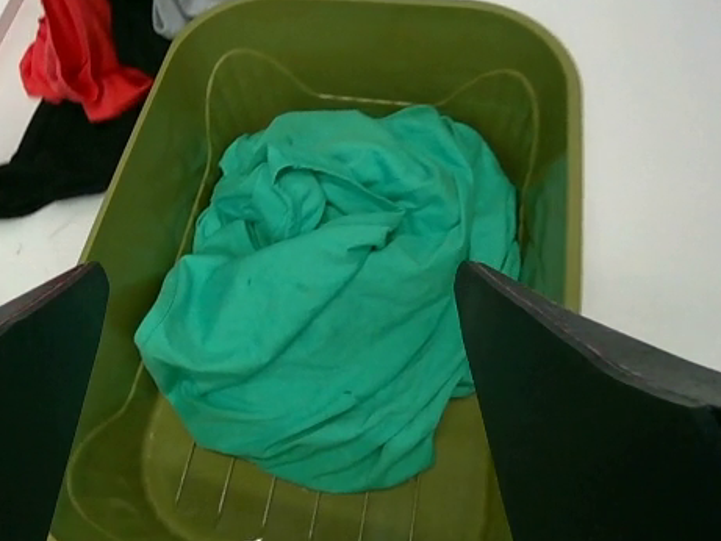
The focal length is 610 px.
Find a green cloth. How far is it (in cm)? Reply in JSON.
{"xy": [301, 340], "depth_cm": 40.7}
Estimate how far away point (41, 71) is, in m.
0.645
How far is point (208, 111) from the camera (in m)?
0.484
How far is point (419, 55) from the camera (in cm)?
46.0
